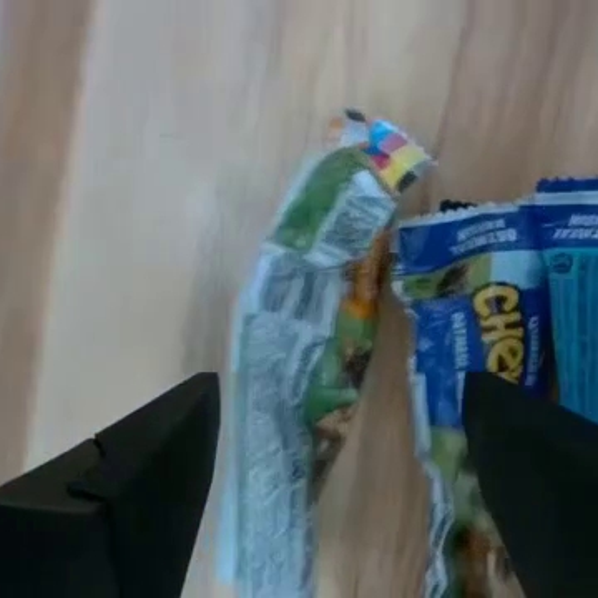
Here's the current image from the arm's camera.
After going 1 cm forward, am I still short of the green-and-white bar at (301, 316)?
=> Yes.
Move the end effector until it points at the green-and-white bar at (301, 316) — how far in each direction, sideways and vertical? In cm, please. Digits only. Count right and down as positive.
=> [-0.9, -0.8]
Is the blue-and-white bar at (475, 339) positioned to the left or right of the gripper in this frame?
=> right
